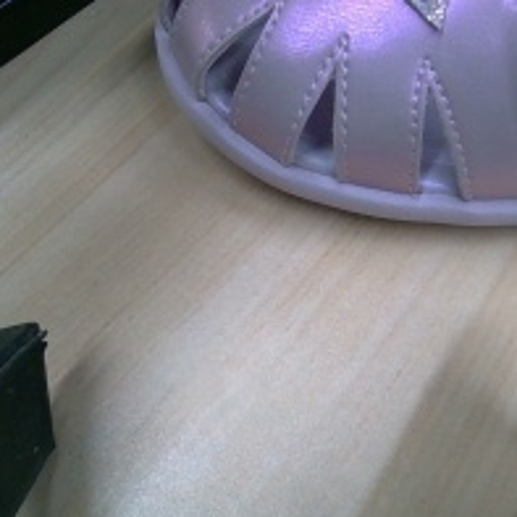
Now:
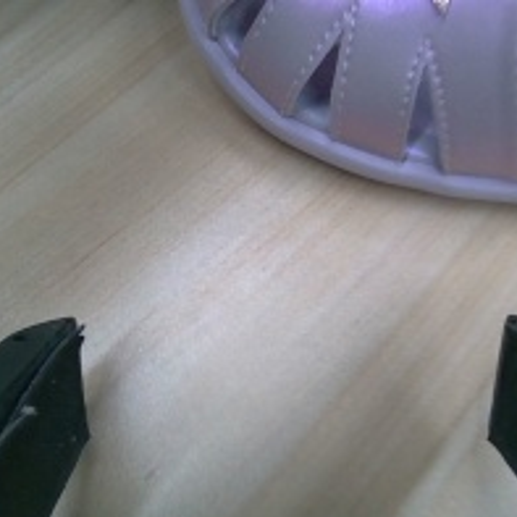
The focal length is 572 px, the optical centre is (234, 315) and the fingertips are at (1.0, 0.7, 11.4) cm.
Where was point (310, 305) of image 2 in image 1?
[344, 361]
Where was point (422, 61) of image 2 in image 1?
[425, 83]
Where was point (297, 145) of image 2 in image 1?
[304, 194]
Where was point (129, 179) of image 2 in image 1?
[130, 254]
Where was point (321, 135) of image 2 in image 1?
[327, 179]
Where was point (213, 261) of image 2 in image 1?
[231, 326]
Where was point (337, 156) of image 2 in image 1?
[347, 198]
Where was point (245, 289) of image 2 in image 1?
[270, 353]
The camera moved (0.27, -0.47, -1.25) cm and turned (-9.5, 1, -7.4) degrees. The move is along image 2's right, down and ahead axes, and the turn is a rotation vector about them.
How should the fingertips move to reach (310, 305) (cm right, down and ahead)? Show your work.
Same point in image 1: (344, 361)
Lens distortion: small
Corrected for the turn = (344, 361) rotated by (9.5, -1, 7.4) degrees = (333, 279)
Shift in y = 279 - 305 = -26 px
Pixels from centre = 279 - 315 = -36 px
Depth = (focal length · move down - pixels from centre · move ahead) / shift = (572 · (-0.47) - (-36) · (-1.25)) / (-26) = (-268.84 - 45) / (-26) = -313.84 / (-26) = 12.1 cm
Right of the camera = (x - centre x) · depth / focal length = (310 - 234) · 12.1 / 572 = 1.6 cm
Down from the camera = (y - centre y) · depth / focal length = (305 - 315) · 12.1 / 572 = -0.2 cm
Offset = (right, down, depth) - fingertips = (1.6, -0.2, 12.1) - (1.0, 0.7, 11.4) = (0.6, -0.9, 0.7) cm
Would closing now pinch that exact spot? maybe
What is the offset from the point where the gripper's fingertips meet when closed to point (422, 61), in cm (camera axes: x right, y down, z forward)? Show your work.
Same point in image 1: (425, 83)
Lens distortion: small
Corrected for the turn = (425, 83) rotated by (9.5, -1, 7.4) degrees = (466, -5)
Shift in y = -5 - 61 = -66 px
Pixels from centre = -5 - 315 = -320 px
Depth = (focal length · move down - pixels from centre · move ahead) / shift = (572 · (-0.47) - (-320) · (-1.25)) / (-66) = (-268.84 - 400) / (-66) = -668.84 / (-66) = 10.1 cm
Right of the camera = (x - centre x) · depth / focal length = (422 - 234) · 10.1 / 572 = 3.3 cm
Down from the camera = (y - centre y) · depth / focal length = (61 - 315) · 10.1 / 572 = -4.5 cm
Offset = (right, down, depth) - fingertips = (3.3, -4.5, 10.1) - (1.0, 0.7, 11.4) = (2.3, -5.2, -1.3) cm
Would closing now pinch that exact spot? no
